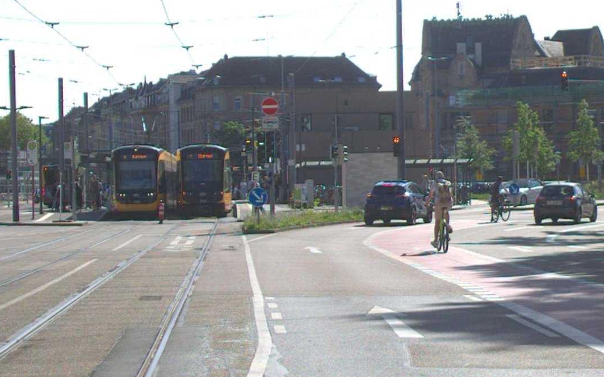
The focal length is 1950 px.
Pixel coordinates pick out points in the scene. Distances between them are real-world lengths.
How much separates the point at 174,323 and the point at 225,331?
1.41 meters

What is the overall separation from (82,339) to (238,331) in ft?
5.19

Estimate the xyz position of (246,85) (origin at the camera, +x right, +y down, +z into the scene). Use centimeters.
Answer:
(-186, -345, 6560)

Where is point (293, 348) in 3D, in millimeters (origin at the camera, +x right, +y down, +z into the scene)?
(-76, 1449, 17644)

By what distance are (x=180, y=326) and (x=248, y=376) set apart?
234 inches

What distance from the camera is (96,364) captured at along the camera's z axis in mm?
16668

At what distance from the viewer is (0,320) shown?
22.1 meters

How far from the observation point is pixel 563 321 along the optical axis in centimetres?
2082

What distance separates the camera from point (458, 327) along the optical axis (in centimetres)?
1987

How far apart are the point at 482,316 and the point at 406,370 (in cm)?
605

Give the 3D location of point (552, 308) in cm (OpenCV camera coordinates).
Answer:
(294, 141, 2274)

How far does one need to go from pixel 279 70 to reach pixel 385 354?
160ft

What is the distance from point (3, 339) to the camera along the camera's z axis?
19.6 m

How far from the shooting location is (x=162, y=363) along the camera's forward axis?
16746 mm

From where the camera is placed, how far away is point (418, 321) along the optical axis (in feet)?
67.8

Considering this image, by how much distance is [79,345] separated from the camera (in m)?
18.8

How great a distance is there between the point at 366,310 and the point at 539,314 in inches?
79.9

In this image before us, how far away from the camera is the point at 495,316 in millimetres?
21541
